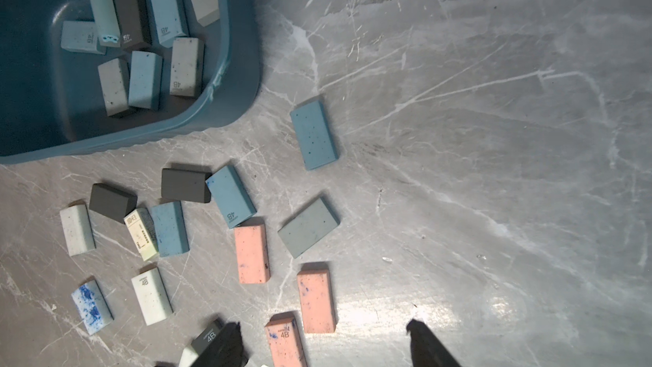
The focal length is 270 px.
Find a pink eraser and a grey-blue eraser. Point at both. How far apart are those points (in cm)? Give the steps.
Pink eraser: pixel (248, 235), depth: about 21.8 cm
Grey-blue eraser: pixel (308, 116), depth: about 20.2 cm
Gap across the image: about 10.0 cm
Depth gap = 21.8 - 20.2 = 1.6 cm
Distance = sqrt(gap across the image^2 + depth gap^2) = sqrt(10.0^2 + 1.6^2) = 10.1 cm
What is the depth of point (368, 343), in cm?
20.8
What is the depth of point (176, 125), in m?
0.164
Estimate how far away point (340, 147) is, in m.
0.207
